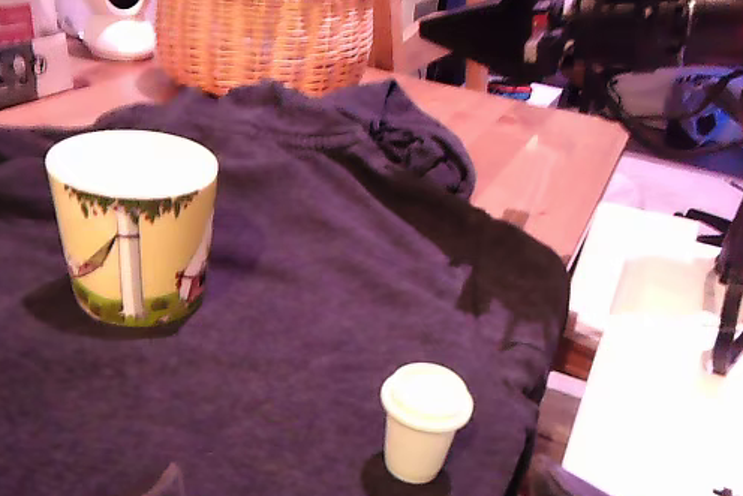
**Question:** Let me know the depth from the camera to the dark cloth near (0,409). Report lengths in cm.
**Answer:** Around 29.7 centimeters.

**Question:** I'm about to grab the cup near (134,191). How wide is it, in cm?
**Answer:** That'd be about 7.4 centimeters.

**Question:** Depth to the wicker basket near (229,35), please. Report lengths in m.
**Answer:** 0.637 meters from the camera.

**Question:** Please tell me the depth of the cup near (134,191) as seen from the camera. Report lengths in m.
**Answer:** It's 0.320 meters away.

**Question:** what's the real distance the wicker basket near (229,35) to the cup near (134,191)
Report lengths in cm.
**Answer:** Close to 38.1 centimeters.

